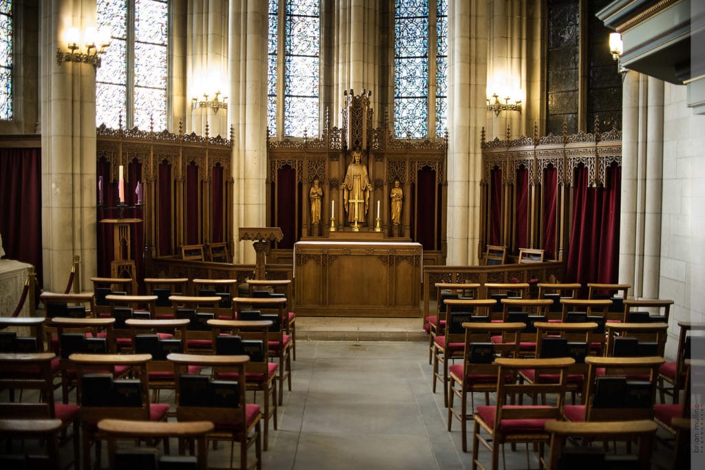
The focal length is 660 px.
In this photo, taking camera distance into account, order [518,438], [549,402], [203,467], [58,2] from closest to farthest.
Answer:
1. [203,467]
2. [518,438]
3. [549,402]
4. [58,2]

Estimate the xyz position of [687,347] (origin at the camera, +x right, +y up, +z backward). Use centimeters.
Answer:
(318, -107, -628)

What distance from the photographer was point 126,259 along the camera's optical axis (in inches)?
499

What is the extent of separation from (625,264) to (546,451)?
18.4 feet

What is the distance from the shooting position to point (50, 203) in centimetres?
1158

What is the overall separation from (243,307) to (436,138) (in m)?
11.3

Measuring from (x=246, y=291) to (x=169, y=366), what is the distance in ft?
17.5

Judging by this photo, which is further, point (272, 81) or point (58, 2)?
point (272, 81)

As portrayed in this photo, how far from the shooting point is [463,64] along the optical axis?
49.9ft

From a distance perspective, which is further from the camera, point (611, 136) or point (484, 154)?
point (484, 154)

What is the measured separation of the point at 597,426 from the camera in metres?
3.70

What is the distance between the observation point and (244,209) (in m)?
15.2

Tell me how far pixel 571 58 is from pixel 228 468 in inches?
611

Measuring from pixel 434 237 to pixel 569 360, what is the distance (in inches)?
430

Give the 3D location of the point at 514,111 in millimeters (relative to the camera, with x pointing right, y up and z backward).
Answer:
(4184, 3189, -17047)

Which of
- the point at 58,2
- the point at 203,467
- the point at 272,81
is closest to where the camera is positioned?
the point at 203,467

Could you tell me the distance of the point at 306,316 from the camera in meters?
12.4

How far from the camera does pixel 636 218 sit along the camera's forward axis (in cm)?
1080

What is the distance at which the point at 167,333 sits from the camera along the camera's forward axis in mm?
7883

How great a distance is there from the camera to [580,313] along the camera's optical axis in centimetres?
742

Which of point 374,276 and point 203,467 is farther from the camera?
point 374,276

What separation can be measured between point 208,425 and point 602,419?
2977 mm

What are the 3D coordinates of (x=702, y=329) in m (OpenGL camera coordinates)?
(2.64, -0.71, -4.97)
